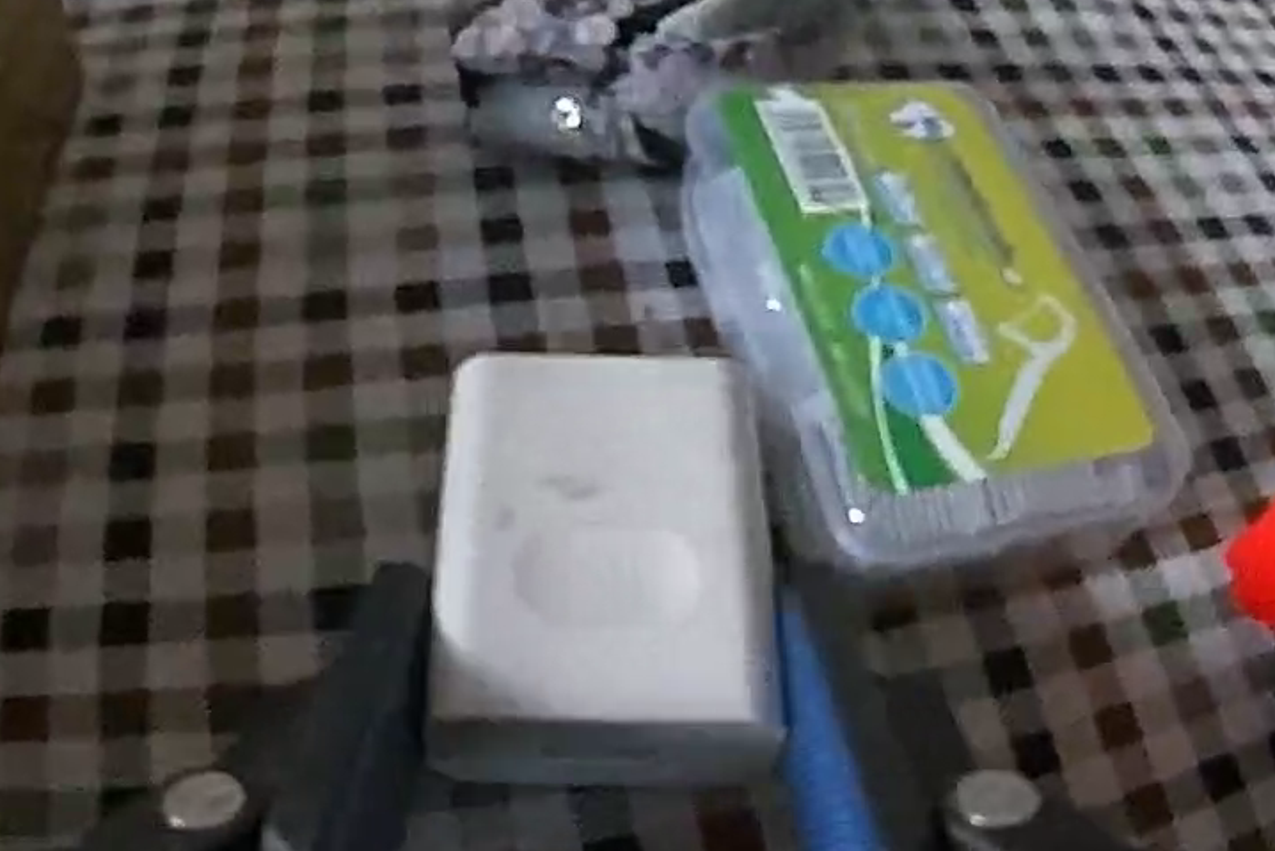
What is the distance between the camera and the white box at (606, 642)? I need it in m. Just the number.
0.104

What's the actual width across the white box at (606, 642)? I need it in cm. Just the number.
3.5

